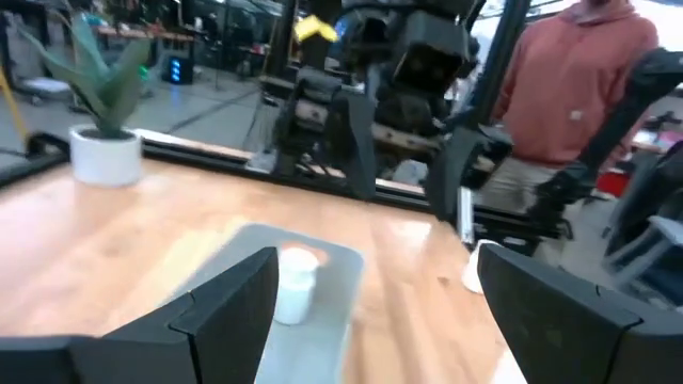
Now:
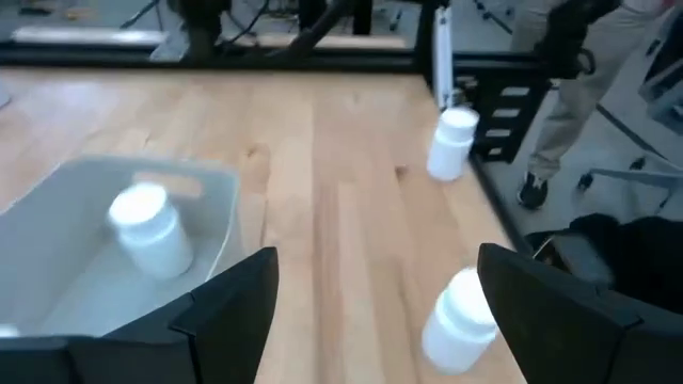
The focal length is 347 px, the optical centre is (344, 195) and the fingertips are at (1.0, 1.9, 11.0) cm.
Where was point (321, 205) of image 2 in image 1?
[392, 296]
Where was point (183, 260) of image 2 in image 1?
[302, 314]
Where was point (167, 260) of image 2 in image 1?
[295, 310]
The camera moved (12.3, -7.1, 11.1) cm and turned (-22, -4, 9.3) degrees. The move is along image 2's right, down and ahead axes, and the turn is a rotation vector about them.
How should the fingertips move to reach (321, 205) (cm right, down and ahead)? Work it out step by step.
In image 1: (392, 296)
Lens distortion: small
Corrected for the turn = (392, 296) rotated by (22, 4, -9.3) degrees = (420, 150)
Parallax in x = 420 - 321 = 99 px
Pixels from centre = 420 - 344 = 76 px
Depth = (focal length · move right - pixels from centre · move ahead) / parallax = (347 · 12.3 - 76 · 11.1) / 99 = (4268.1 - 843.6) / 99 = 3424.5 / 99 = 34.6 cm
Right of the camera = (x - centre x) · depth / focal length = (321 - 344) · 34.6 / 347 = -2.3 cm
Down from the camera = (y - centre y) · depth / focal length = (205 - 195) · 34.6 / 347 = 1.0 cm
Offset = (right, down, depth) - fingertips = (-2.3, 1.0, 34.6) - (1.0, 1.9, 11.0) = (-3.3, -0.9, 23.6) cm
Would the fingertips close on that exact spot? no
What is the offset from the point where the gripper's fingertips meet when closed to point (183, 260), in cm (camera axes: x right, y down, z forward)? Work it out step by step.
In image 1: (302, 314)
Lens distortion: small
Corrected for the turn = (302, 314) rotated by (22, 4, -9.3) degrees = (336, 180)
Parallax in x = 336 - 183 = 153 px
Pixels from centre = 336 - 344 = -8 px
Depth = (focal length · move right - pixels from centre · move ahead) / parallax = (347 · 12.3 - (-8) · 11.1) / 153 = (4268.1 - (-88.8)) / 153 = 4356.9 / 153 = 28.5 cm
Right of the camera ≈ -13.4 cm
Down from the camera ≈ 5.4 cm
Offset = (right, down, depth) - fingertips = (-13.4, 5.4, 28.5) - (1.0, 1.9, 11.0) = (-14.4, 3.5, 17.5) cm
Would the fingertips close on that exact spot? no
